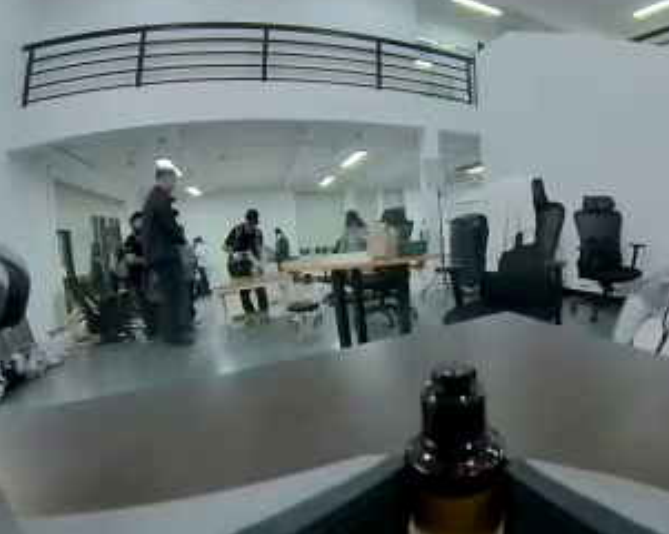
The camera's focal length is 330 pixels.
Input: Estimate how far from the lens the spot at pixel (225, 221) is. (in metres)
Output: 7.321 metres
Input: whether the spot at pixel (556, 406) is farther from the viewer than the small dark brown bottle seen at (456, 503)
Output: yes
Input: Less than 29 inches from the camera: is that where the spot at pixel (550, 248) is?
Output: no
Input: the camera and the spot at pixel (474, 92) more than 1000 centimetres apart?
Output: no
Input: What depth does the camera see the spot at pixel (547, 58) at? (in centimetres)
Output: 306.3 centimetres
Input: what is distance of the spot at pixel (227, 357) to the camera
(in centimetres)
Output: 307.9 centimetres
